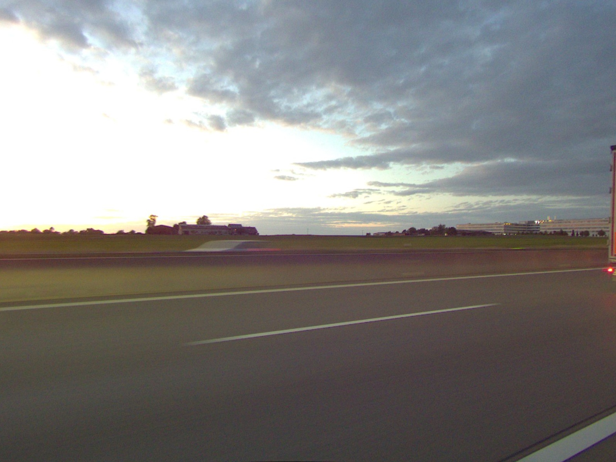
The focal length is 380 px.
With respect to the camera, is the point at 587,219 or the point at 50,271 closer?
the point at 50,271

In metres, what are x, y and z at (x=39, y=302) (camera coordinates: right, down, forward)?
(-5.37, 1.36, 7.35)

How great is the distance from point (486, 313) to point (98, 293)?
315 inches

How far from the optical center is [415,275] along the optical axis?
1342cm

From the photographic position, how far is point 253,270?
10221 mm

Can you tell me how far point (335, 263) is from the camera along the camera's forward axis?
38.5 feet

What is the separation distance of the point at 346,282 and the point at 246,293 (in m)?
3.58

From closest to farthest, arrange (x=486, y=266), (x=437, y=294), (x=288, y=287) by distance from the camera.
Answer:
(x=437, y=294) < (x=288, y=287) < (x=486, y=266)

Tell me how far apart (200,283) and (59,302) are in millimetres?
3009

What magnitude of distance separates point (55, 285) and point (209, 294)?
3155 millimetres

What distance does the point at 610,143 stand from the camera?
388 inches

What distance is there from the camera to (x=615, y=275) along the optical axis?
32.2 ft

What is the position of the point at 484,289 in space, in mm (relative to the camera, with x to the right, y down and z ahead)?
(4845, 1550, 10636)

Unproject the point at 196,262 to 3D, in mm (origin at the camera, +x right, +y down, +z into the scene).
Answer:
(-2807, 752, 9399)

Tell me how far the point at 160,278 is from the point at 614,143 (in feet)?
38.2

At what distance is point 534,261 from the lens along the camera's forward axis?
1787 centimetres

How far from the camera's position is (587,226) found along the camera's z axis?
33.6ft

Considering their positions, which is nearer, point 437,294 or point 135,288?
point 135,288

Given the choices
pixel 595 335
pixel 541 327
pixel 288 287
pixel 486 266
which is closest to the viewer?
pixel 595 335

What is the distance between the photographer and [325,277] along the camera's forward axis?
11377mm

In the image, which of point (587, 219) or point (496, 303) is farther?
point (587, 219)

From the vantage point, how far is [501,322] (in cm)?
673

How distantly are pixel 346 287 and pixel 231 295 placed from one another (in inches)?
124
